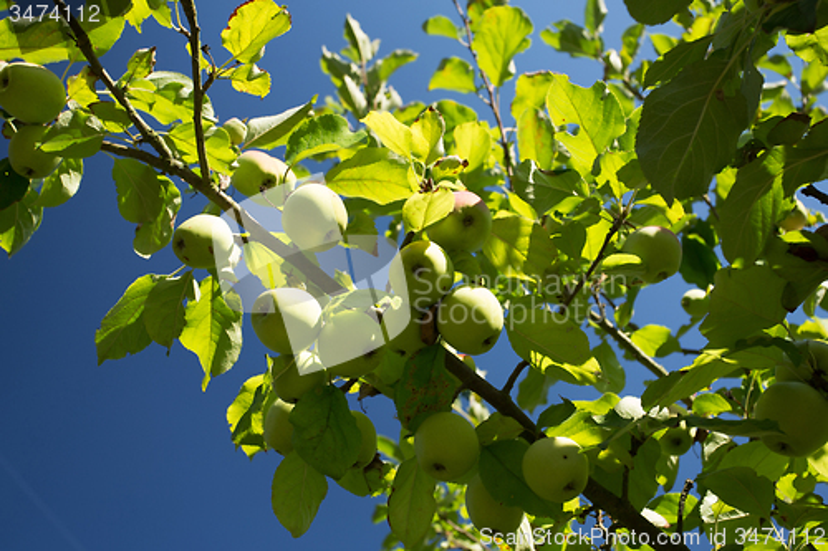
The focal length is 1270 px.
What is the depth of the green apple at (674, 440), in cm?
121.9
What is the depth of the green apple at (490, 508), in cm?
103.7
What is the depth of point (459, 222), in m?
1.038
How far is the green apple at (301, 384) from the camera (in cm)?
100.7
